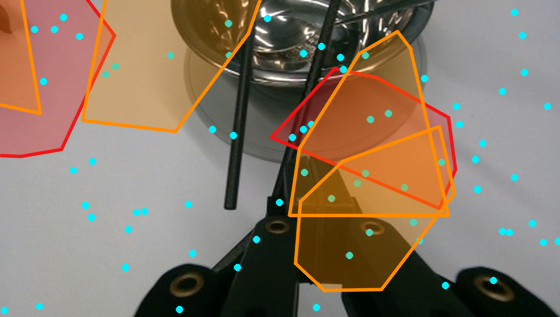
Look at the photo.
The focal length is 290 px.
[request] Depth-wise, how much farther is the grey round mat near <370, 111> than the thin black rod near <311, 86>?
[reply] 6.1 centimeters
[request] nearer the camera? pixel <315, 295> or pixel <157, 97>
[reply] pixel <315, 295>
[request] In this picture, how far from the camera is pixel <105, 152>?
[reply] 17.6 centimeters
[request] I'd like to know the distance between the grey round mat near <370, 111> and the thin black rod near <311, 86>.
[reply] 7.4 centimeters
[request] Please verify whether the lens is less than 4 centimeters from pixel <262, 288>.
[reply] no
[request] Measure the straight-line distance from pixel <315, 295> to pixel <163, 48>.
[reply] 19.1 centimeters
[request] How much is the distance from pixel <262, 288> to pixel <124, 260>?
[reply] 12.9 centimeters
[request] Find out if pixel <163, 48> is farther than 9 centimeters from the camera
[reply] yes
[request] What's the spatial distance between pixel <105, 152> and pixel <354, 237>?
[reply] 16.8 centimeters
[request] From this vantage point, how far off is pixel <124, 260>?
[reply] 15.0 centimeters
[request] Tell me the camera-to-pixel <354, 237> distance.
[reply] 6.6 centimeters
